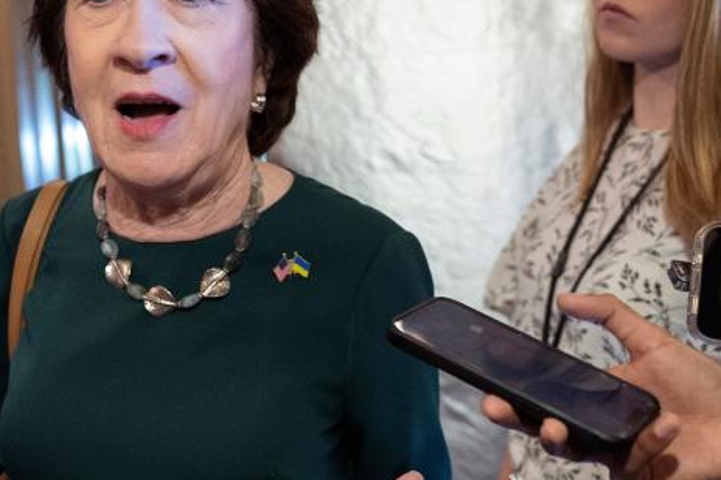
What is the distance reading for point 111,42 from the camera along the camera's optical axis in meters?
1.03

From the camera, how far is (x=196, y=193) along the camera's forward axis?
109 centimetres

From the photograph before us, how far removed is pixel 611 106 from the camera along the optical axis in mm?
1548

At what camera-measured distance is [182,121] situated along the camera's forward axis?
3.42 feet

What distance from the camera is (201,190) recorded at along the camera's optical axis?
1085 millimetres

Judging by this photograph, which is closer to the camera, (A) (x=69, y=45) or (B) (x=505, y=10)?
(A) (x=69, y=45)

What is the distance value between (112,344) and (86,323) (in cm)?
4

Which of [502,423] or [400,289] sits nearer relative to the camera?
[502,423]

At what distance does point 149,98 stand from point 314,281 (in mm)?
239

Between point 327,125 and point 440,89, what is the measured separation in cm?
20

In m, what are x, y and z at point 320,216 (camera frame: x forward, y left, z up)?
(1.08, 0.04, 0.02)

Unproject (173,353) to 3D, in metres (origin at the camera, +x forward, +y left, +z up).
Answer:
(1.02, 0.18, -0.11)

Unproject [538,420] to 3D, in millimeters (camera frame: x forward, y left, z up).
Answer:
(806, -133, -136)

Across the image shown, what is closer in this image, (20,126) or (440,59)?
(440,59)

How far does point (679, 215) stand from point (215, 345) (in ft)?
1.93

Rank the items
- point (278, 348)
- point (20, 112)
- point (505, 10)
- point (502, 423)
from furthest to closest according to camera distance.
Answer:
point (20, 112), point (505, 10), point (278, 348), point (502, 423)

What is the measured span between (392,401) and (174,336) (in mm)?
221

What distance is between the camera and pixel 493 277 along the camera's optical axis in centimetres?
162

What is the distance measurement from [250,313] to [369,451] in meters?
0.18

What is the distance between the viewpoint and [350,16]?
1.77m

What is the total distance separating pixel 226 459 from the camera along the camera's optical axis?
3.19ft

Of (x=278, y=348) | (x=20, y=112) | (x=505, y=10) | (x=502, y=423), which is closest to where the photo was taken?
(x=502, y=423)

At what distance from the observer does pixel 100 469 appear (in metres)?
0.99
